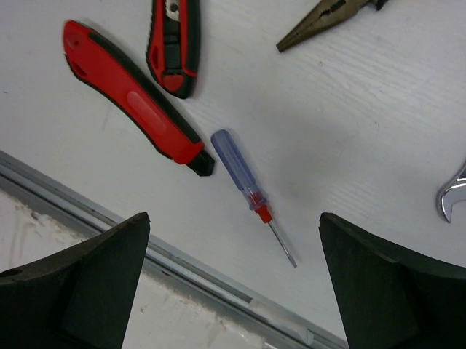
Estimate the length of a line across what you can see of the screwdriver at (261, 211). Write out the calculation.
Real size ≈ 13.0 cm
Edges: (217, 132), (291, 263)
Apparent size = √((291 − 217)² + (263 − 132)²) = 150 px
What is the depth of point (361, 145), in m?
0.21
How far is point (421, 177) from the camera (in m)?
0.21
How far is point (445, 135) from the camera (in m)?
0.20
